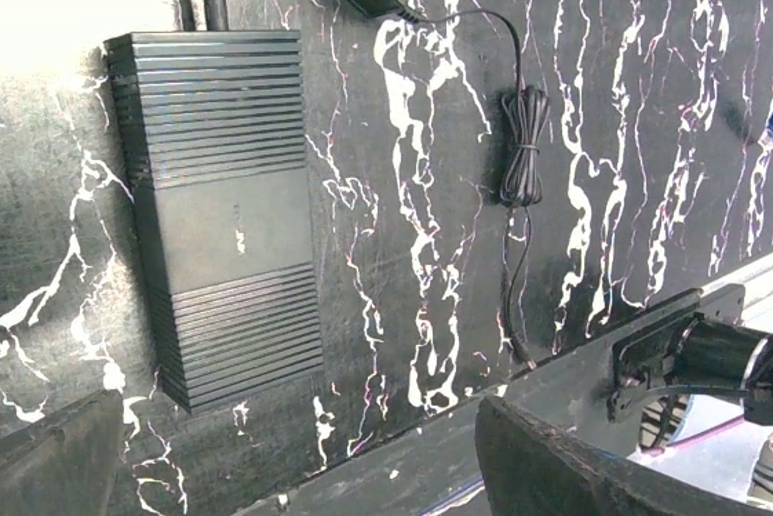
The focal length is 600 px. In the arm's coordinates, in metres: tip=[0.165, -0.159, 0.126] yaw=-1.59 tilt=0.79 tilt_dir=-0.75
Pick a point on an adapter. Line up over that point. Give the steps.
Adapter: pixel (205, 86)
Going straight down, the gripper lands at: (150, 308)
Error right in the picture: about 0.020 m
Error up in the picture: about 0.080 m
Picture right, in the arm's axes = (cos(yaw), sin(yaw)) = (cos(-1.59), sin(-1.59)) = (-0.019, -1.000)
Picture up, in the arm's axes = (-sin(yaw), cos(yaw)) = (1.000, -0.019)
Move = error right * picture right + error up * picture up = 0.020 * (-0.019, -1.000) + 0.080 * (1.000, -0.019) = (0.080, -0.022) m
Goal = tip + move = (0.165, -0.159) + (0.080, -0.022) = (0.245, -0.181) m
Distance to move = sqrt(0.080^2 + (-0.022)^2) = 0.083 m
Lined up before moving (within 0.02 m)? 0.083 >= 0.02, so no
